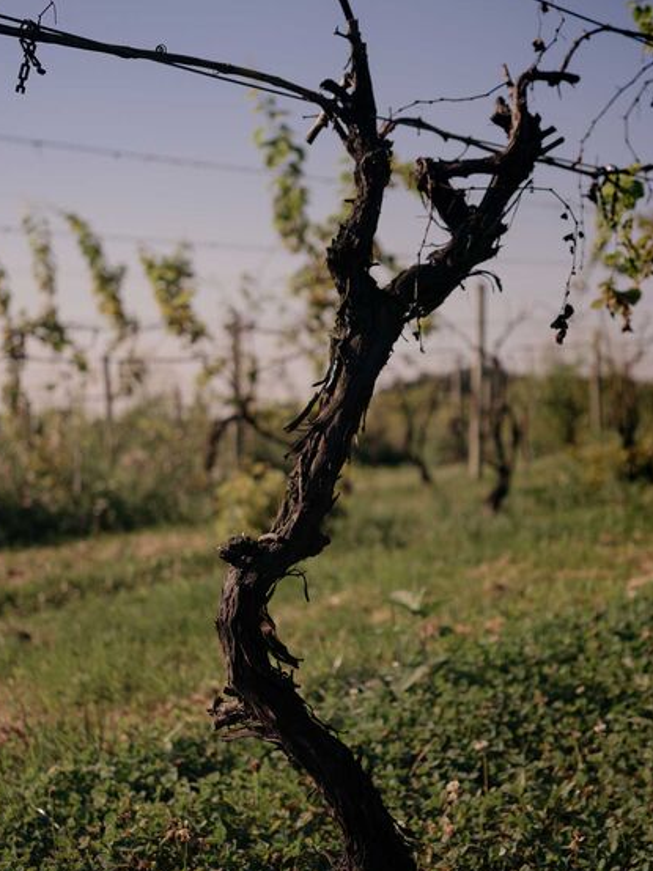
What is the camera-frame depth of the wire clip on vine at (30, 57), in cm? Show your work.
Opposite edges: (30, 20), (24, 94)
Actual size across the line of sight ≈ 23.4 cm
Size in the image = √((30 − 24)² + (94 − 20)²) = 74 px
Focal length ≈ 940 px
Depth = focal length × actual size / size in the image = 940 × 23.4 / 74 = 297.2 cm
